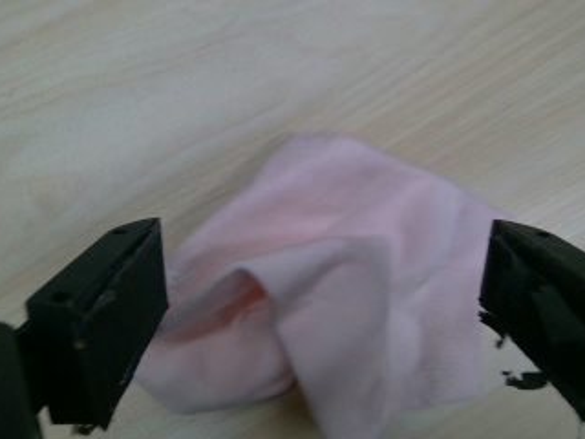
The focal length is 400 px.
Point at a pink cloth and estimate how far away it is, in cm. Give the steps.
Location: (326, 273)
Edges: (172, 258), (477, 312)
Span in the image = sqrt((477 - 172)^2 + (312 - 258)^2) = 310 px
Real span: about 9.9 cm
Depth = focal length * real span / span in the image = 400 * 9.9 / 310 = 12.8 cm
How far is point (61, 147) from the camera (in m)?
0.13
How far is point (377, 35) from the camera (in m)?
0.14
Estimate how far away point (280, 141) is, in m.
0.14
